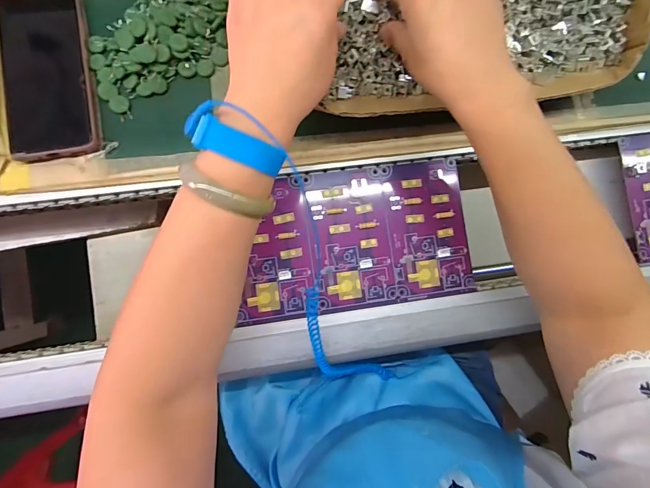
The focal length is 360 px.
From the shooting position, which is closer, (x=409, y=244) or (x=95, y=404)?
(x=95, y=404)

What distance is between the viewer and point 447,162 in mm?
393

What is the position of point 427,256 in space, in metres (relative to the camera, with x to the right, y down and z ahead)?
(0.110, 0.014, 0.383)

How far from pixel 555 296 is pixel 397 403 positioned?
226 millimetres

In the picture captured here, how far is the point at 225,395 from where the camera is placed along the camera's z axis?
0.545 meters

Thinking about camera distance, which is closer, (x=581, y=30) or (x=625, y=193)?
(x=581, y=30)

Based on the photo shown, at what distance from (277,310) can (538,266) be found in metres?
0.245

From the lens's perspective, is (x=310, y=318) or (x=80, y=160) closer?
(x=310, y=318)

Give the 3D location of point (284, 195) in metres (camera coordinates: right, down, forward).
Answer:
(-0.040, -0.050, 0.381)

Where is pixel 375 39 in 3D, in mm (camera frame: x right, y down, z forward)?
(50, -196, 347)

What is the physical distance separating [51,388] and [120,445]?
19.2 cm

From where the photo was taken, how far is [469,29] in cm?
24.8

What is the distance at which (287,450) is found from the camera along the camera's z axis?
488mm

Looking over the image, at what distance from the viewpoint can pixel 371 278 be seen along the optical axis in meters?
0.379

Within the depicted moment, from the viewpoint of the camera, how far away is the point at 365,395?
45.5cm

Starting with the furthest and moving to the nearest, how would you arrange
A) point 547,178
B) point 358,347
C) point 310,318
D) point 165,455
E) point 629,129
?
point 629,129 > point 358,347 > point 310,318 > point 547,178 > point 165,455

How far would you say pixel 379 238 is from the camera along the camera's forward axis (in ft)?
1.255

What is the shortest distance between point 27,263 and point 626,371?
1.305 metres

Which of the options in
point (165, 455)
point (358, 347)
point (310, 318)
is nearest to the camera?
point (165, 455)

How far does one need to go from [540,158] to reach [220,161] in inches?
9.15

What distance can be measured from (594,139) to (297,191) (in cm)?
34.4

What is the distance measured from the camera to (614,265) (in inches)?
10.16

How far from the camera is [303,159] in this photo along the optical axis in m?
0.366
